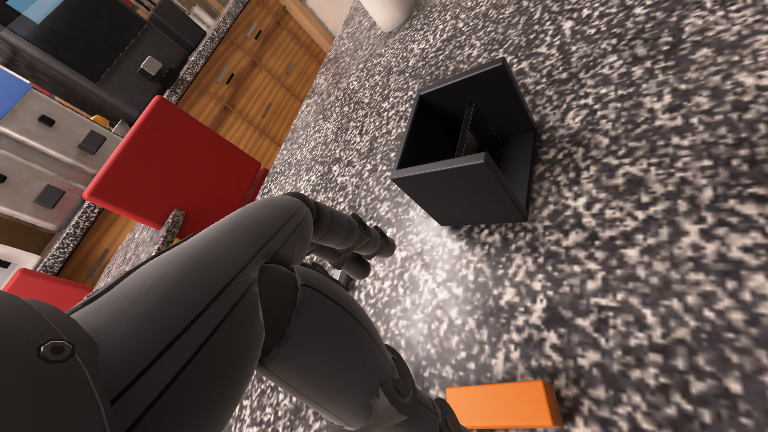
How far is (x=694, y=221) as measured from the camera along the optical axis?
21.6 cm

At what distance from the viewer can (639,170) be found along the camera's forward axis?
25.2 centimetres

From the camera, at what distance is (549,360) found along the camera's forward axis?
0.750 ft

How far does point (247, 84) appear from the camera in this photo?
2.426 metres

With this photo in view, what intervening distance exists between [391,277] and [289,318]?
0.280 metres

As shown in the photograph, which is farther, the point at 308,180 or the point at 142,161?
the point at 142,161

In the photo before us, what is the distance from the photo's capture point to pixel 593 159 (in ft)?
0.915

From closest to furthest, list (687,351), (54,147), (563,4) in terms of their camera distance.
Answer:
(687,351), (563,4), (54,147)

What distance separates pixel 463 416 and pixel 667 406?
0.384 feet

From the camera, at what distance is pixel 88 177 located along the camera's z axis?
181.5 cm

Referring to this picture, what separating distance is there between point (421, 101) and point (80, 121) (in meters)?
2.237

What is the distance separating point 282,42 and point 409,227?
9.377 feet

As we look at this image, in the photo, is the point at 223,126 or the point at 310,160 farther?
the point at 223,126

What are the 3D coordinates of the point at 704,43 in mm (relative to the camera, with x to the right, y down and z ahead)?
(266, -143, 268)

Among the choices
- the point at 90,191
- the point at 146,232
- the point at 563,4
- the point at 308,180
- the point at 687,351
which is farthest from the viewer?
the point at 146,232

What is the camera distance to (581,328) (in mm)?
226

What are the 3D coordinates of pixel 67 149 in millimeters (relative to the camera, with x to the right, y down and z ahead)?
(-1668, -350, 1700)

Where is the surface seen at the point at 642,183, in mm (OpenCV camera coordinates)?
(197, -25, 246)

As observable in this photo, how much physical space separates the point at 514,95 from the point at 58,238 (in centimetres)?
229.3

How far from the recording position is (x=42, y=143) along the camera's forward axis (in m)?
1.634

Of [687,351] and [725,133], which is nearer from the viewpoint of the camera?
[687,351]

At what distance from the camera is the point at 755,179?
0.207m

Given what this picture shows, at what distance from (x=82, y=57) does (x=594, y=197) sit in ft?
8.093
